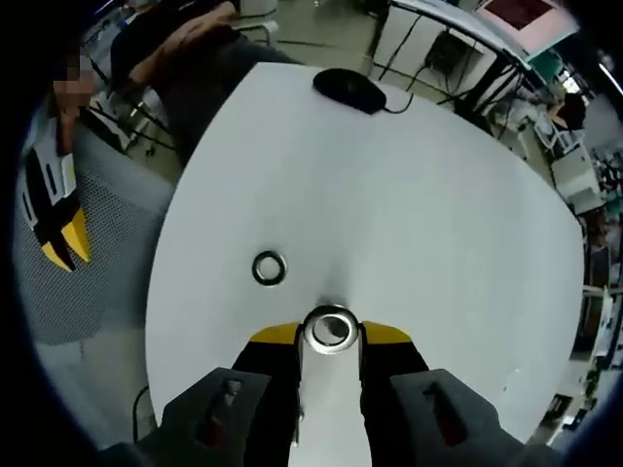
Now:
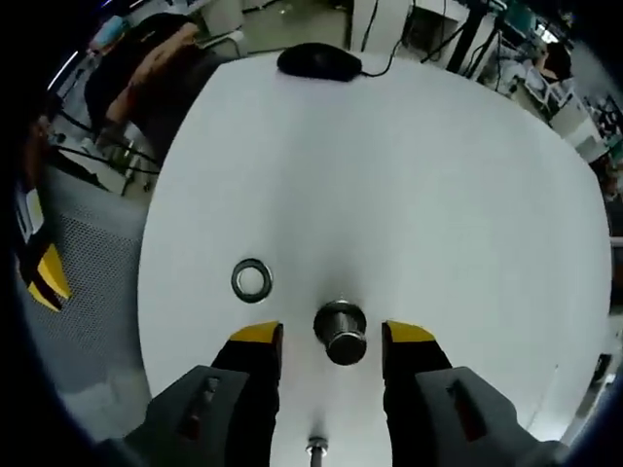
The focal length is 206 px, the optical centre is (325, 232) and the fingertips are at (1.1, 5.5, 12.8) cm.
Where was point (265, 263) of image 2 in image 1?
[282, 256]
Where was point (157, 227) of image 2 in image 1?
[182, 208]
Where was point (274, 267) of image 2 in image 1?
[290, 259]
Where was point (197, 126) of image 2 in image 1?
[231, 123]
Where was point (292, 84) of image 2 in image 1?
[323, 104]
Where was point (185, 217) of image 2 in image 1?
[213, 205]
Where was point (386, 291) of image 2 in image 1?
[371, 296]
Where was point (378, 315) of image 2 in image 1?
[361, 315]
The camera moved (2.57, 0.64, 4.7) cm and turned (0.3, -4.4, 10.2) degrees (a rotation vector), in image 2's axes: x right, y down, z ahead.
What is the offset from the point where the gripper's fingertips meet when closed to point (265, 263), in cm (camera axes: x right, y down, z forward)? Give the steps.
In image 1: (282, 256)
Lens distortion: small
Without the rotation = (282, 256) rotated by (-0.3, 4.4, -10.2) degrees = (303, 263)
Disparity in x = 303 - 265 = 38 px
Pixels from centre = 303 - 325 = -22 px
Depth = (focal length · move right - pixels from centre · move ahead) / disparity = (206 · 2.57 - (-22) · 4.7) / 38 = (529.42 - (-103.4)) / 38 = 632.82 / 38 = 16.7 cm
Right of the camera ≈ -5.0 cm
Down from the camera ≈ 2.6 cm
Offset = (right, down, depth) - fingertips = (-5.0, 2.6, 16.7) - (1.1, 5.5, 12.8) = (-6.1, -2.9, 3.9) cm
Between the fingers? no
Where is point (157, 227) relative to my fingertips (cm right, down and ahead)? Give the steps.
In image 1: (182, 208)
Lens distortion: too large to triangulate
Depth ≈ 16.8 cm
Right of the camera ≈ -18.2 cm
Down from the camera ≈ -0.6 cm
Offset = (right, down, depth) - fingertips = (-18.2, -0.6, 16.8) - (1.1, 5.5, 12.8) = (-19.3, -6.1, 4.0) cm
Between the fingers? no
